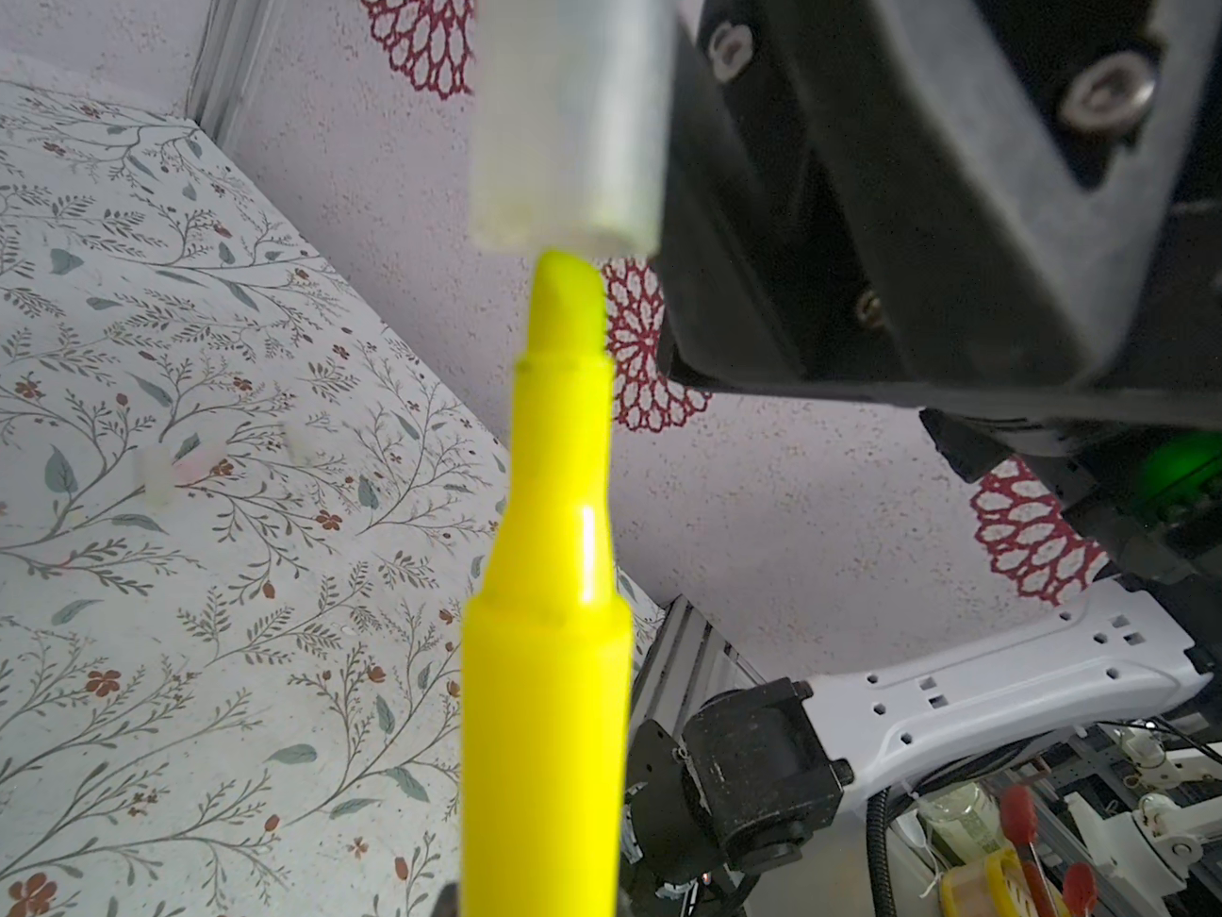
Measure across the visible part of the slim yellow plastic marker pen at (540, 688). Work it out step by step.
Physical size ≈ 1.5 cm
Edges: (462, 687), (628, 691)
Size in pixels = sqrt((628 - 462)^2 + (691 - 687)^2) = 166 px
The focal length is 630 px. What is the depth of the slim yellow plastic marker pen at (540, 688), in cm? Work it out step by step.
Depth = focal length * physical size / size in pixels = 630 * 1.5 / 166 = 5.7 cm
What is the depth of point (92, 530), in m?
0.340
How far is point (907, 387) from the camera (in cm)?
8.8
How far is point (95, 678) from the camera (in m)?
0.298
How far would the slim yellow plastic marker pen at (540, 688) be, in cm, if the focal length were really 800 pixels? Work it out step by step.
Depth = focal length * physical size / size in pixels = 800 * 1.5 / 166 = 7.2 cm
